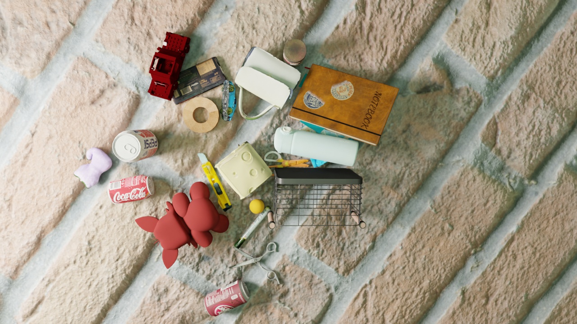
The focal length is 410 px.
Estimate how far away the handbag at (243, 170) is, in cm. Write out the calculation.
Opposite edges: (229, 153), (257, 187)
Real size ≈ 11.6 cm
Size in the image = √((257 − 229)² + (187 − 153)²) = 44 px
Depth = focal length × real size ÷ size in the image = 410 × 11.6 ÷ 44 = 108.1 cm
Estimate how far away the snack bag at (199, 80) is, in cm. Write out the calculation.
Opposite edges: (172, 98), (224, 74)
Real size ≈ 15.1 cm
Size in the image = √((224 − 172)² + (98 − 74)²) = 57 px
Depth = focal length × real size ÷ size in the image = 410 × 15.1 ÷ 57 = 108.6 cm
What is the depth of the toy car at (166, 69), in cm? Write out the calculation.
Opposite edges: (176, 34), (156, 96)
Real size ≈ 16.7 cm
Size in the image = √((176 − 156)² + (96 − 34)²) = 65 px
Depth = focal length × real size ÷ size in the image = 410 × 16.7 ÷ 65 = 105.3 cm
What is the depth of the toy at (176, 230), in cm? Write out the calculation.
Opposite edges: (162, 259), (227, 217)
Real size ≈ 20.2 cm
Size in the image = √((227 − 162)² + (259 − 217)²) = 77 px
Depth = focal length × real size ÷ size in the image = 410 × 20.2 ÷ 77 = 107.6 cm
